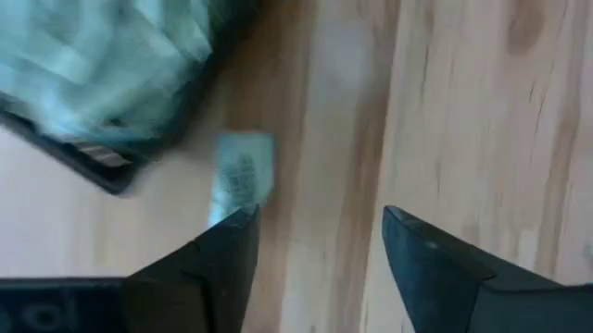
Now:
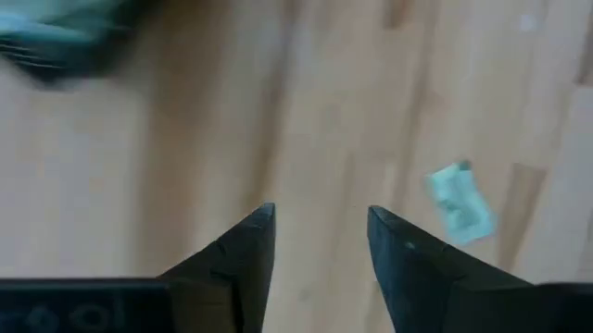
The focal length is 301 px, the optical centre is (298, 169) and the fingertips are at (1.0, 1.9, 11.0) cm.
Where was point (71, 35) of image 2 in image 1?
[136, 135]
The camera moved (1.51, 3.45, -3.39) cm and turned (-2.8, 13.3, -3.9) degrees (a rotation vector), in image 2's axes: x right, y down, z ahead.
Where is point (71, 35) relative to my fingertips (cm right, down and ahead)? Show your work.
Same point in image 1: (136, 135)
Lens distortion: small
With the camera's turn undone = (136, 135) rotated by (2.8, -13.3, 3.9) degrees = (33, 97)
Parallax in y = 97 - 35 = 62 px
Pixels from centre = 97 - 169 = -72 px
Depth = (focal length · move down - pixels from centre · move ahead) / parallax = (301 · 3.45 - (-72) · (-3.39)) / 62 = (1038.45 - 244.08) / 62 = 794.37 / 62 = 12.8 cm
Right of the camera ≈ -9.8 cm
Down from the camera ≈ -5.8 cm
Offset = (right, down, depth) - fingertips = (-9.8, -5.8, 12.8) - (1.0, 1.9, 11.0) = (-10.8, -7.7, 1.8) cm
Between the fingers? no
